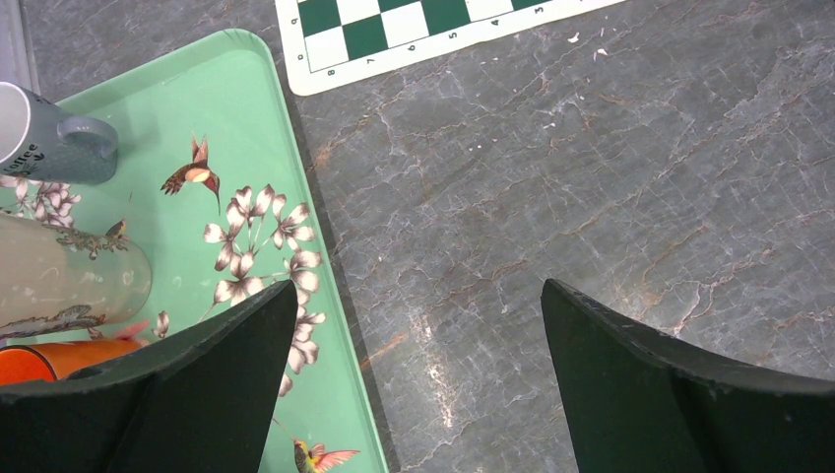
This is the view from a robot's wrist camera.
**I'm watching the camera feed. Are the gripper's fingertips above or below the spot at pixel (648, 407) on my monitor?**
above

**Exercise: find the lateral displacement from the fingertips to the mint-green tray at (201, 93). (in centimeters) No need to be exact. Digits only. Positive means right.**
-20

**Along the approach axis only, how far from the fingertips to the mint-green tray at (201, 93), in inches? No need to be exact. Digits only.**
11

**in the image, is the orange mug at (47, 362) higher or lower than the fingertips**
lower

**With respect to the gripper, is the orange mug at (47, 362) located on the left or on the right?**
left

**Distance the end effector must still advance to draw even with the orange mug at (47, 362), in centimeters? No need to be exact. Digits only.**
4

